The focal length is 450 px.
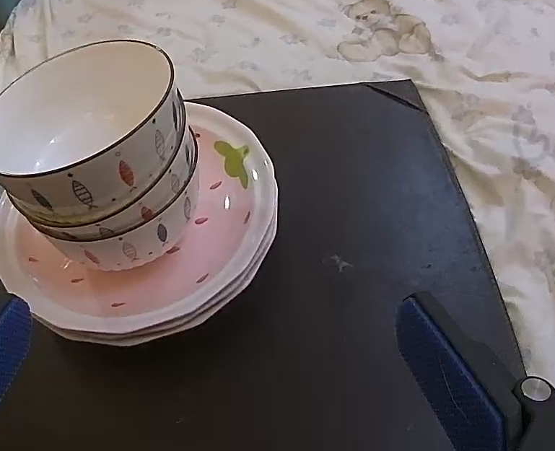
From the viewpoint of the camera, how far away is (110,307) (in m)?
0.251

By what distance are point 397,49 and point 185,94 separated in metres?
0.229

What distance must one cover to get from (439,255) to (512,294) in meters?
0.059

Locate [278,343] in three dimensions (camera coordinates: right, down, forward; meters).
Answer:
(0.002, 0.071, 0.262)

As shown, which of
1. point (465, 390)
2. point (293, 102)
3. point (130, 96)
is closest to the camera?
point (465, 390)

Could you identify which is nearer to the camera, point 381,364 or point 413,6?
point 381,364

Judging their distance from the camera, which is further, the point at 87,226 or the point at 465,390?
the point at 87,226

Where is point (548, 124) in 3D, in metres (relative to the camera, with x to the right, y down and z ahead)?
(0.241, -0.078, 0.331)

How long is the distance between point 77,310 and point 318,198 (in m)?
0.184

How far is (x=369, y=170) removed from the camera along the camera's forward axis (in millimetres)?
340

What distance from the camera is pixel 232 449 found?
225 mm

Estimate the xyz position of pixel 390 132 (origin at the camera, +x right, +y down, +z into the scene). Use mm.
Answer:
(97, -77, 365)

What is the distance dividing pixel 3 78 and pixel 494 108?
0.551m

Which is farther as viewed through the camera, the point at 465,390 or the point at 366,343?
the point at 366,343

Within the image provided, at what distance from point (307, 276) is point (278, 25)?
1.074 feet

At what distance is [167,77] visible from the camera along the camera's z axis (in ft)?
0.687

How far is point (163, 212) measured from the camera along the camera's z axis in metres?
0.223

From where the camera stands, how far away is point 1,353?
0.278 feet

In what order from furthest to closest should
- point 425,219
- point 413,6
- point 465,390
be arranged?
point 413,6
point 425,219
point 465,390

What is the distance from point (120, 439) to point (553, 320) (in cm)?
27.5

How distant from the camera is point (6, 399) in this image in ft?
0.777

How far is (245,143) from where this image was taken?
0.307m

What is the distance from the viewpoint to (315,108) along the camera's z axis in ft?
1.277
